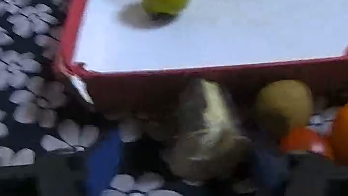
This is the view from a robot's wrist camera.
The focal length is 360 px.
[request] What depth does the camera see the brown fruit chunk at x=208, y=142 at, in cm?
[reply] Around 14 centimeters
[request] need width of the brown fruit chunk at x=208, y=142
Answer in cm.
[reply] Around 3 centimeters
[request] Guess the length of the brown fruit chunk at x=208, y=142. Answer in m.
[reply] Around 0.04 meters
